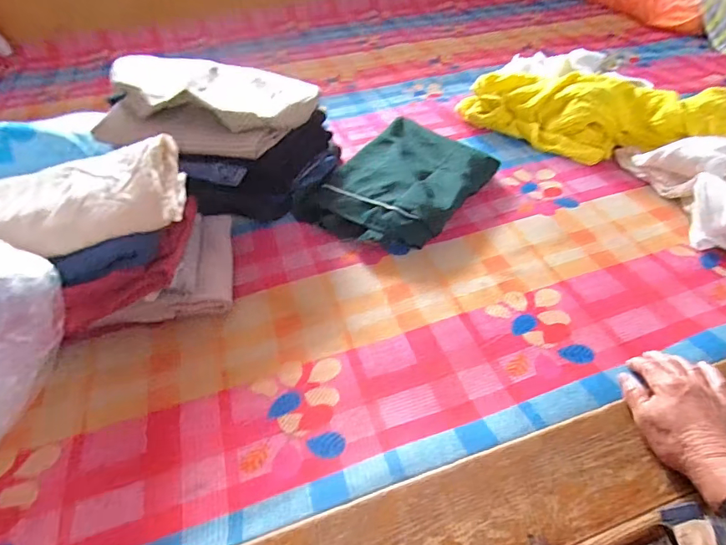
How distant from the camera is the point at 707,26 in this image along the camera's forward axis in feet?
4.80

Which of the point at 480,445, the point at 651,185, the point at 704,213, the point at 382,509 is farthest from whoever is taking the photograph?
the point at 651,185

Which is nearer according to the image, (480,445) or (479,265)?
(480,445)

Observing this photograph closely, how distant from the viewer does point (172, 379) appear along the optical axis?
0.61 meters

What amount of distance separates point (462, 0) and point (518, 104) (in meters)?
1.25

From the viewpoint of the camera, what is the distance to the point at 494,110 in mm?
1007

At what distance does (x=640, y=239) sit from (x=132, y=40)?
5.492 feet

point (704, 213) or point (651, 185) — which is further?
point (651, 185)

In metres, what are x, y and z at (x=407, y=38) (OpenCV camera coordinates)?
(0.159, -0.831, 1.649)

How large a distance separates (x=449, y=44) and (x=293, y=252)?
1.19 m

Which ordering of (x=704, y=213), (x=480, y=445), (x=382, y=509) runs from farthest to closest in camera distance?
(x=704, y=213) > (x=480, y=445) > (x=382, y=509)

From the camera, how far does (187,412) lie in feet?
1.89

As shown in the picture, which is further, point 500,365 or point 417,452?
point 500,365

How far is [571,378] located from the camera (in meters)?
0.55

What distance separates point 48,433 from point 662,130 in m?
1.11

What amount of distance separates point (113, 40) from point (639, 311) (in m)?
1.75

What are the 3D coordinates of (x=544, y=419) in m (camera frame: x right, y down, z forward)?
(0.199, 0.160, 0.501)

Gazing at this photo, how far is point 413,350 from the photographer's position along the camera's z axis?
0.60 metres

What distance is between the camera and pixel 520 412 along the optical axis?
0.52m

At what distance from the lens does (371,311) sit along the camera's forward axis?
0.66m

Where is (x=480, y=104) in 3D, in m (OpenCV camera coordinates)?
(0.266, -0.376, 1.035)

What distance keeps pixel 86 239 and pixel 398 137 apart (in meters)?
0.57

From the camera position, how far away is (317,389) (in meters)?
0.57
